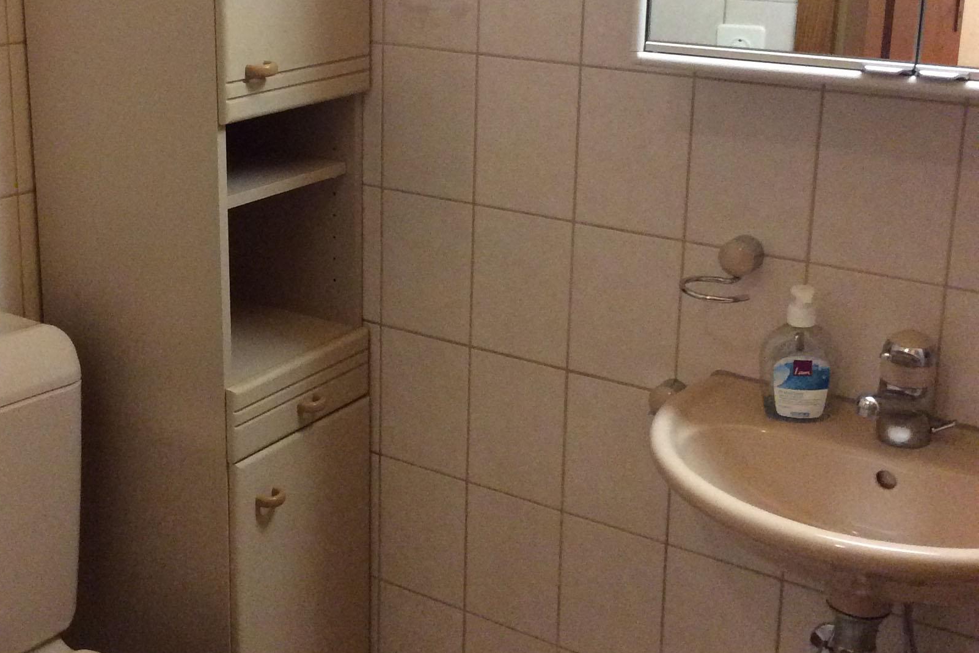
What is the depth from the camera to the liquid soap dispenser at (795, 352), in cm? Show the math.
Edges: (796, 284), (795, 421)
Real size across the line of sight ~ 15.2 cm
Apparent size = sqrt((796 - 795)**2 + (421 - 284)**2) = 137 px
Focal length ~ 1460 px
Depth = focal length * real size / apparent size = 1460 * 15.2 / 137 = 162.0 cm
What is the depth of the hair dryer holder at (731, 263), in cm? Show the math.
Edges: (693, 297), (759, 240)
Real size across the line of sight ~ 10.0 cm
Apparent size = sqrt((759 - 693)**2 + (297 - 240)**2) = 87 px
Depth = focal length * real size / apparent size = 1460 * 10.0 / 87 = 167.8 cm
